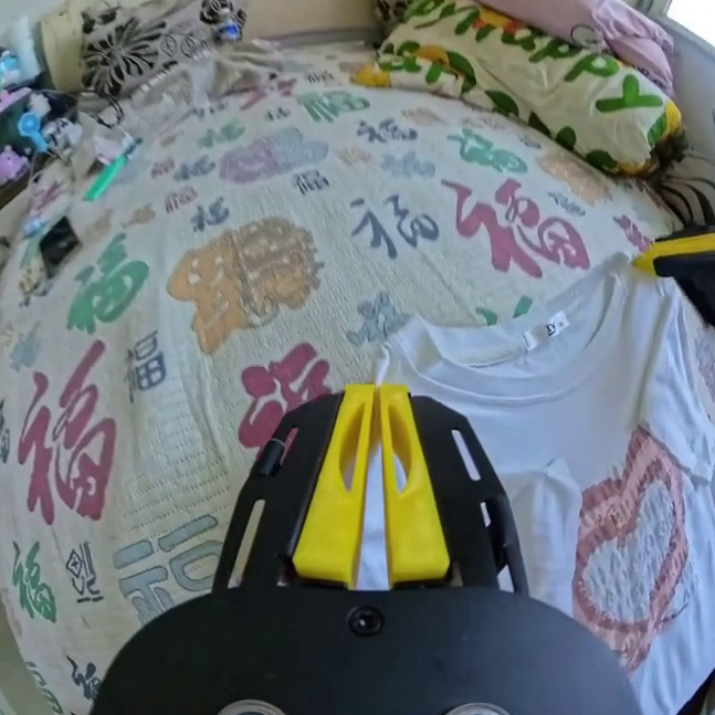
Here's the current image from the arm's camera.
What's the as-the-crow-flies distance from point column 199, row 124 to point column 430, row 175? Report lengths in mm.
Straight line: 510 mm.

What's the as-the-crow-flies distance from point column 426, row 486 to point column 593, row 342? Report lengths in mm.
Straight line: 315 mm.

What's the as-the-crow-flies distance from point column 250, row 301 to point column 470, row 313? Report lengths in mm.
Straight line: 217 mm.

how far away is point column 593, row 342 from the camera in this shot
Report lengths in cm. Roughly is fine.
Close to 28 cm.

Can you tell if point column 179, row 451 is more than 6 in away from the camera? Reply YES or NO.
YES

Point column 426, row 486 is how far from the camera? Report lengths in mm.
That's 76 mm.

